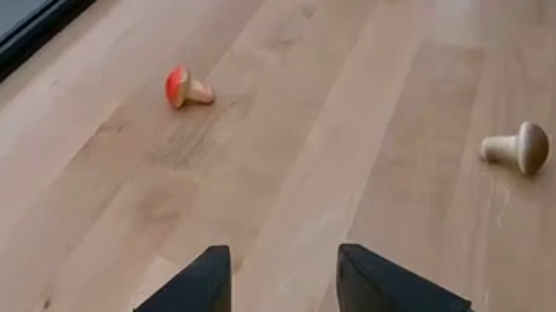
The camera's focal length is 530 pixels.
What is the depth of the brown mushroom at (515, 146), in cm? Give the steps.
Real span: about 2.7 cm
Opposite edges: (508, 165), (525, 121)
Span in the image = sqrt((525 - 508)^2 + (165 - 121)^2) = 47 px
Distance = focal length * real span / span in the image = 530 * 2.7 / 47 = 30.4 cm
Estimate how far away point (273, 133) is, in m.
0.352
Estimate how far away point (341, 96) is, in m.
0.370
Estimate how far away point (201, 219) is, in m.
0.307
